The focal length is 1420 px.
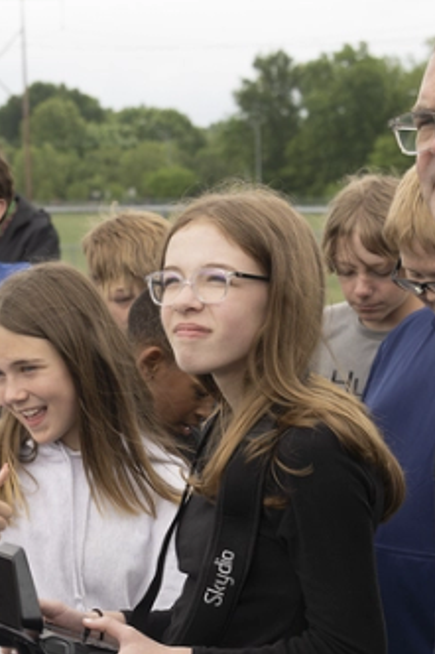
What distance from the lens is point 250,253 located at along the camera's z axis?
241 cm

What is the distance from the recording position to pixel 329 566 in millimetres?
2197

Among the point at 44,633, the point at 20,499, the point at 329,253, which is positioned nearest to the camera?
the point at 44,633

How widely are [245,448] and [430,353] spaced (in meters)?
1.09

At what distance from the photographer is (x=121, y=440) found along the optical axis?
9.38ft

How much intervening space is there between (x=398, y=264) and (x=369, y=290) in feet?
0.39

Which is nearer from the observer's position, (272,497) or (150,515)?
(272,497)

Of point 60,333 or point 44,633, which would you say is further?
point 60,333

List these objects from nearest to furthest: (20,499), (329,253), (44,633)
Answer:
1. (44,633)
2. (20,499)
3. (329,253)

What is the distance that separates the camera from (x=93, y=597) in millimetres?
2779

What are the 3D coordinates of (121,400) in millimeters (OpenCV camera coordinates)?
(-195, 149, 2874)

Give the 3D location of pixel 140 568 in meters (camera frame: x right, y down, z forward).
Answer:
(-0.15, 0.48, 2.81)

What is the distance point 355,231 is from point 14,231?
1.32 m

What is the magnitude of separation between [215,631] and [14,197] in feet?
8.00

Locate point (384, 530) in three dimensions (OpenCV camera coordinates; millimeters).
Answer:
(390, 474, 3296)

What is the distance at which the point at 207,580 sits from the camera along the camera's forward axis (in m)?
2.26

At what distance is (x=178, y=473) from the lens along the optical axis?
2967 mm

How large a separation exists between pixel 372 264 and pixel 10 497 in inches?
55.2

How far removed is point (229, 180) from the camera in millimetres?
2853

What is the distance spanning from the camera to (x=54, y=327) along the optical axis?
110 inches

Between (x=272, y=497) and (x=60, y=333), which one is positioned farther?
(x=60, y=333)

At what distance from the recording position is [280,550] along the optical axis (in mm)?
2252

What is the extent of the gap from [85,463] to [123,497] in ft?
0.33
